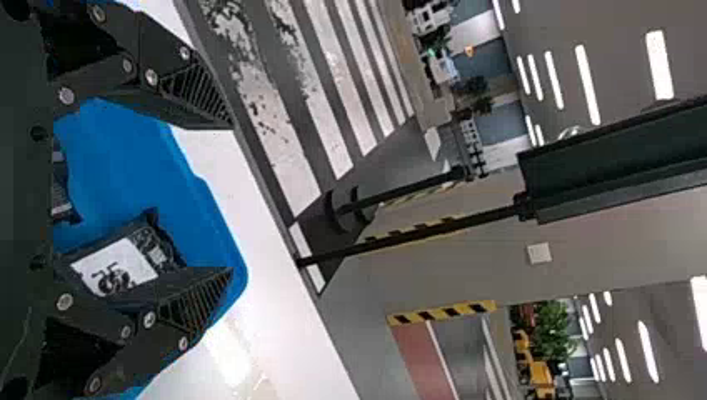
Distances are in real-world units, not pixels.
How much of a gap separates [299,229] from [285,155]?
1.445ft

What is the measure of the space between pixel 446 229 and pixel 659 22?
10.826ft

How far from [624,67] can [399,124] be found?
8.876 ft

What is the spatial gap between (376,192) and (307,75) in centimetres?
125.4

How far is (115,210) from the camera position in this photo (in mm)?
351

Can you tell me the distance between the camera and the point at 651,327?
5.60 meters

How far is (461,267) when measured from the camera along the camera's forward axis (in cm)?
244.3

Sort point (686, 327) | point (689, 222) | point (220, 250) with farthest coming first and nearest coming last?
point (686, 327), point (689, 222), point (220, 250)

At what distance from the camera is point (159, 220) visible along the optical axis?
35.3 cm

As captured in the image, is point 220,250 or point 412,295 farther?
point 412,295

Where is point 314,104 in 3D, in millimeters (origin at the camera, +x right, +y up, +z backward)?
(-291, 698, -2659)

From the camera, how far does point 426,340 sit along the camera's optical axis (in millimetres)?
3538

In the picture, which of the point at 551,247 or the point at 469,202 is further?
the point at 469,202

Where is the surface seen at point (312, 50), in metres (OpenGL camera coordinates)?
(-0.333, 1.196, -2.905)

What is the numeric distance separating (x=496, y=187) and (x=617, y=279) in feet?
3.02

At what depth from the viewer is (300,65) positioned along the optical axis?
103.81 inches

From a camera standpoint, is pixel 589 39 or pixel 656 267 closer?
pixel 656 267

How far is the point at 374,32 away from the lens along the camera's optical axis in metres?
5.30

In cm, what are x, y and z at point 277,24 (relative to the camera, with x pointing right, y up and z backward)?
(-52.3, 120.0, -246.2)

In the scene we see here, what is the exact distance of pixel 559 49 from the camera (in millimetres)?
6558

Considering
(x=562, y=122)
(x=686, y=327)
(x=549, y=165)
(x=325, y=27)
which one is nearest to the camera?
(x=549, y=165)

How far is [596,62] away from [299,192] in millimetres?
5026

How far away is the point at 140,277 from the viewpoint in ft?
1.01
